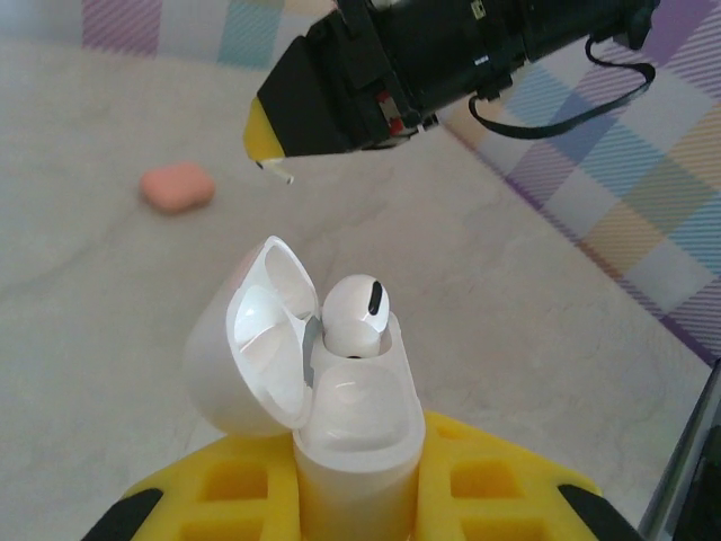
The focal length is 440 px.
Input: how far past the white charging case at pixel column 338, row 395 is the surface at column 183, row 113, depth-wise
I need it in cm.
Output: About 42.0 centimetres
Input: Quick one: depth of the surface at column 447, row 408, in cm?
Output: About 35.6 centimetres
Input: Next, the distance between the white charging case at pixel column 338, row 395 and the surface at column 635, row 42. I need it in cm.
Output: About 22.3 centimetres
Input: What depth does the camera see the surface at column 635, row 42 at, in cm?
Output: About 20.2 centimetres
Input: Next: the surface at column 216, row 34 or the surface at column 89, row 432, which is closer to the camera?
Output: The surface at column 89, row 432
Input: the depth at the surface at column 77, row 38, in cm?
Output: About 51.2 centimetres
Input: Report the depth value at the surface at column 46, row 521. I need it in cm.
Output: About 20.6 centimetres
